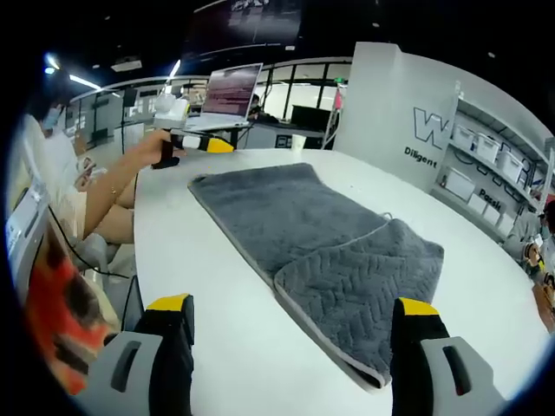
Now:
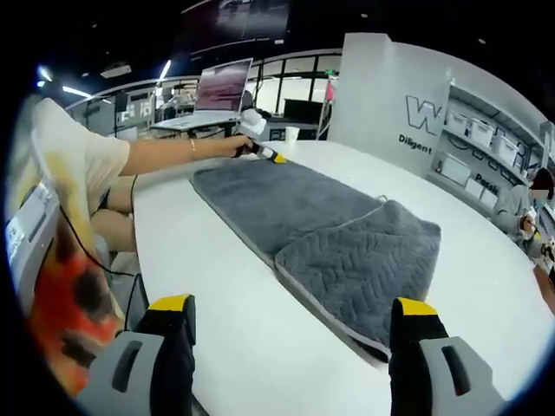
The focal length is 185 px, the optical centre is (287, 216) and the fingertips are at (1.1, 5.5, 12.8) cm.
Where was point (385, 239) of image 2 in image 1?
[387, 262]
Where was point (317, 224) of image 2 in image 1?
[319, 242]
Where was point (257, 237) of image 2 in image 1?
[257, 253]
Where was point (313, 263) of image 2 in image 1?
[312, 285]
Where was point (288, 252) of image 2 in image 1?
[288, 271]
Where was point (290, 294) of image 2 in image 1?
[288, 315]
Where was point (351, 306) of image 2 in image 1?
[348, 331]
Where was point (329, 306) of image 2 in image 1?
[326, 330]
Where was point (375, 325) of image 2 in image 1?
[370, 350]
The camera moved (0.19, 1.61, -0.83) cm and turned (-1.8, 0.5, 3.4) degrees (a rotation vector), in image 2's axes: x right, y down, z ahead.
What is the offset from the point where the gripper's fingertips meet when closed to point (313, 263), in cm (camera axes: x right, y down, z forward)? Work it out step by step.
Match in image 1: (312, 285)
Lens distortion: too large to triangulate
Estimated depth ≈ 22.4 cm
Right of the camera ≈ 3.3 cm
Down from the camera ≈ 6.0 cm
Offset = (right, down, depth) - fingertips = (3.3, 6.0, 22.4) - (1.1, 5.5, 12.8) = (2.2, 0.5, 9.6) cm
Would the fingertips close on that exact spot? no
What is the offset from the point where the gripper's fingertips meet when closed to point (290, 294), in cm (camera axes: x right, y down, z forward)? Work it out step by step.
Match in image 1: (288, 315)
Lens distortion: too large to triangulate
Estimated depth ≈ 19.3 cm
Right of the camera ≈ 0.4 cm
Down from the camera ≈ 8.7 cm
Offset = (right, down, depth) - fingertips = (0.4, 8.7, 19.3) - (1.1, 5.5, 12.8) = (-0.7, 3.2, 6.5) cm
Would the fingertips close on that exact spot? no
